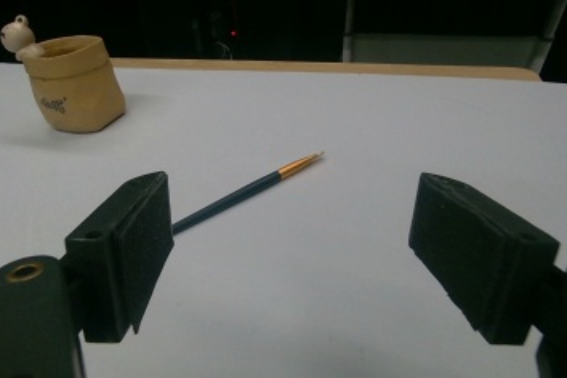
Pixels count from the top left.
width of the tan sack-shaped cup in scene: 7.7 cm.
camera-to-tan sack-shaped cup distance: 32.2 cm.
